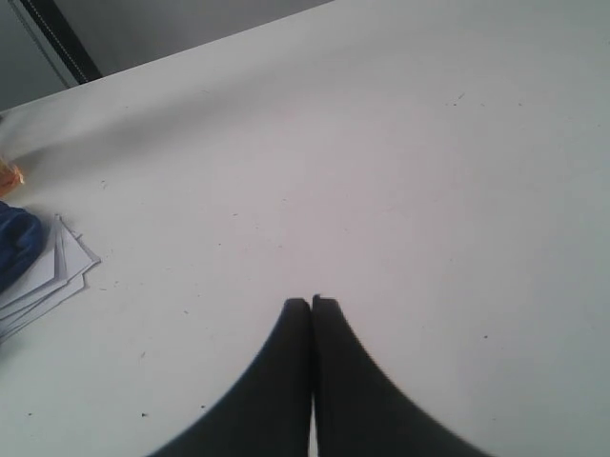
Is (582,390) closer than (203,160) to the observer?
Yes

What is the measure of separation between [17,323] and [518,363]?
0.327 meters

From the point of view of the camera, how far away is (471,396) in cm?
21.3

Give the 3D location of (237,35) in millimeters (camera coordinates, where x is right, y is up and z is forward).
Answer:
(-96, 252, 690)

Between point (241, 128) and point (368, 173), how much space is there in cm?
16.6

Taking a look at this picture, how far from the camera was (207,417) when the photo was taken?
2.74 inches

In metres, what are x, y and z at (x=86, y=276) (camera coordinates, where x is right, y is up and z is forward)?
(-0.164, -0.052, 0.357)

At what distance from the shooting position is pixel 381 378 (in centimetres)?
8.1

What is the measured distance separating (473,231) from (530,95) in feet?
0.506

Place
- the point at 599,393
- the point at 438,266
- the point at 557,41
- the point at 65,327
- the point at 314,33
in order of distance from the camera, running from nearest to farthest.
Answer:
1. the point at 599,393
2. the point at 438,266
3. the point at 65,327
4. the point at 557,41
5. the point at 314,33

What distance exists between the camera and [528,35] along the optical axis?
1.449 ft

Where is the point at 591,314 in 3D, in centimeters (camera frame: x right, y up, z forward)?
(13.7, -5.1, 22.6)

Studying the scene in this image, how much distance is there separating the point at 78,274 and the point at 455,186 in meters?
0.286

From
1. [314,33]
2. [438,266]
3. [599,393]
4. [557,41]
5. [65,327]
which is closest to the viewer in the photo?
[599,393]

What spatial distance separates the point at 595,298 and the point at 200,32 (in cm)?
79.2

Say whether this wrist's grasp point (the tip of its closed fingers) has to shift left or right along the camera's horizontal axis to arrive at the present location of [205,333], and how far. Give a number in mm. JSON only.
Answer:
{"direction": "left", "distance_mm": 61}

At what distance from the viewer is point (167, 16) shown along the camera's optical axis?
83.7cm

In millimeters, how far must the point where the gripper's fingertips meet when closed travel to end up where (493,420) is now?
130

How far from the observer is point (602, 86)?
354 millimetres

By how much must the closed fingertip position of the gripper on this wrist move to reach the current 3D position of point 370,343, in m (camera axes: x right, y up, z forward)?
(0.034, -0.040, 0.127)

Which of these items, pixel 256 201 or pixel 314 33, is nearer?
pixel 256 201

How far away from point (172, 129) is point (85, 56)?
0.489m

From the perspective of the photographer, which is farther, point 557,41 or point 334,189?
point 557,41

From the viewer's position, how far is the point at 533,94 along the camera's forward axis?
1.218 feet

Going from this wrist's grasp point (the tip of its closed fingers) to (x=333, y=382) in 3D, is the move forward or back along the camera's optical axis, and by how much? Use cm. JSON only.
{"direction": "back", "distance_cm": 4.1}

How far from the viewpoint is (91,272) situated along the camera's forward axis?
0.358m

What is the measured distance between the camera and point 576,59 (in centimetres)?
39.0
